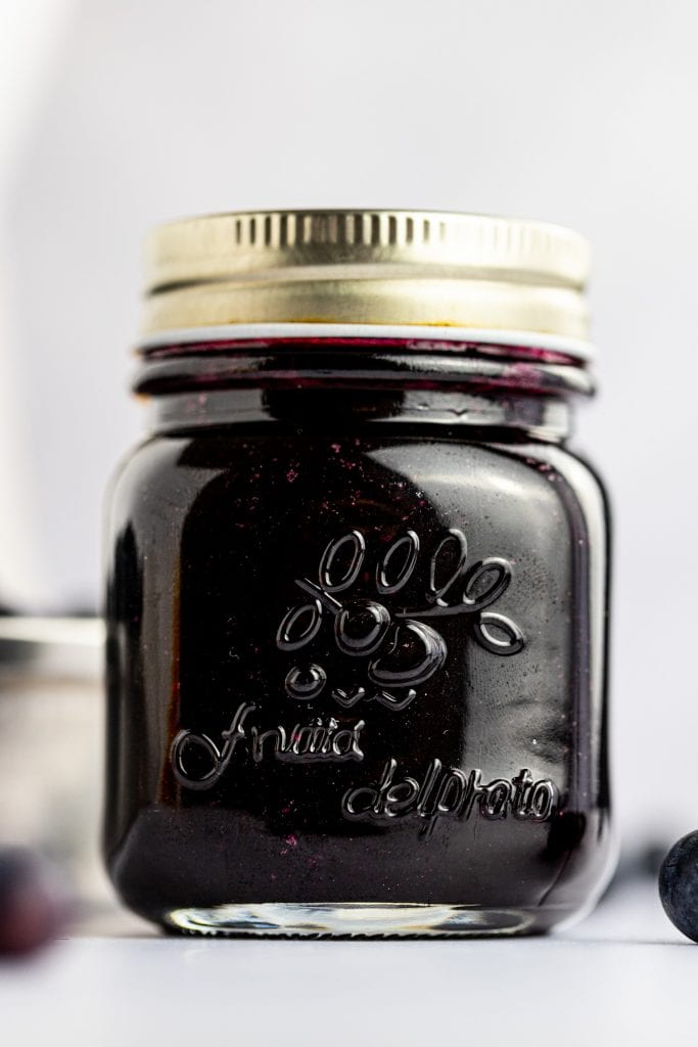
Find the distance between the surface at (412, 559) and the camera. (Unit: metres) Approximately 0.349 m.
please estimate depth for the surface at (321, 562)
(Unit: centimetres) About 34.9 cm from the camera.
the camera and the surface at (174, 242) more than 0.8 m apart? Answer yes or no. no
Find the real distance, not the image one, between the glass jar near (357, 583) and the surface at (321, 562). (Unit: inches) The distance is about 0.2 in.
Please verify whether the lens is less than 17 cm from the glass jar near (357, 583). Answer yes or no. no
